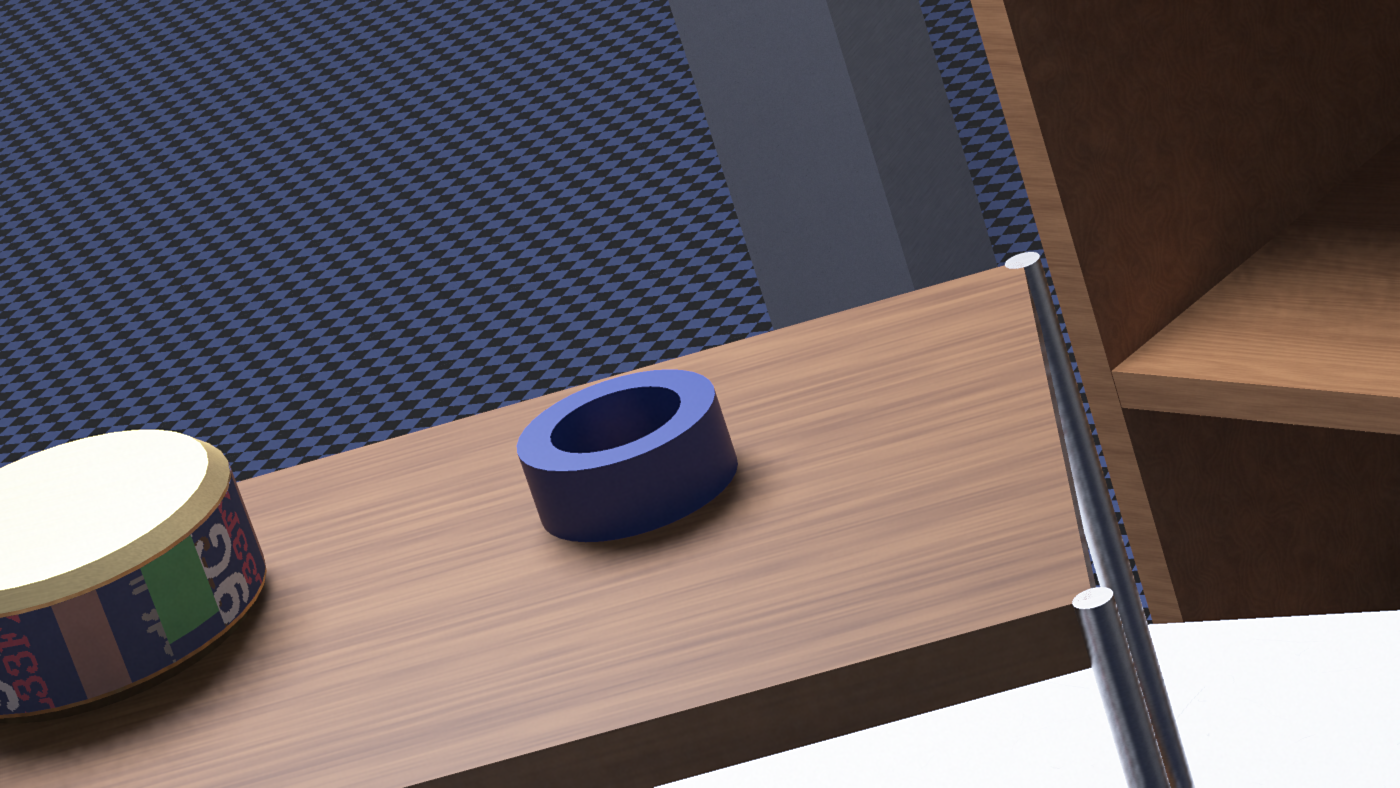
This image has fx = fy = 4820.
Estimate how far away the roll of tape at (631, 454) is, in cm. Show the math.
Physical size ≈ 4.8 cm
Endpoints: (530, 488), (725, 423)
Apparent size = √((725 − 530)² + (488 − 423)²) = 206 px
Depth = focal length × physical size ÷ apparent size = 4820 × 4.8 ÷ 206 = 112.3 cm
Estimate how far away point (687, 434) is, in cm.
111.0
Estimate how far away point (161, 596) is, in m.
1.107
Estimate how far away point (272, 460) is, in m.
4.309
